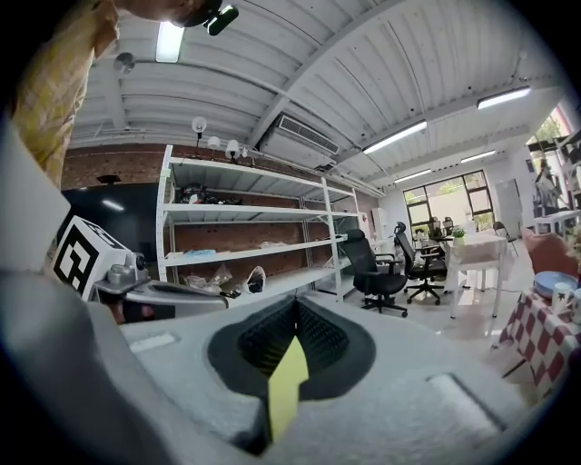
Query: Is it the surface at (221,170) or the surface at (314,286) that's farther from the camera?
a) the surface at (221,170)
b) the surface at (314,286)
Result: b) the surface at (314,286)
Query: the camera and the surface at (274,236) more than 1.5 m apart?
a) Yes
b) No
Result: a) Yes
Query: Depth to the surface at (356,141), please.
a) 2.4 m
b) 4.3 m
Result: a) 2.4 m
Query: Could you check which is nearer to the camera, the surface at (343,178) or the surface at (404,226)?
a) the surface at (343,178)
b) the surface at (404,226)
Result: b) the surface at (404,226)
Query: Please report the distance between the lens and the surface at (271,122).
a) 1.6 m
b) 2.4 m
c) 1.1 m
Result: a) 1.6 m
Query: Work out how far the surface at (343,178) is from the surface at (221,170).
a) 1.1 m
b) 3.0 m
c) 1.8 m
d) 5.1 m
Result: b) 3.0 m
Query: Next, the distance between the surface at (274,236) and the surface at (356,141).
a) 0.9 m
b) 2.5 m
c) 1.5 m
Result: b) 2.5 m
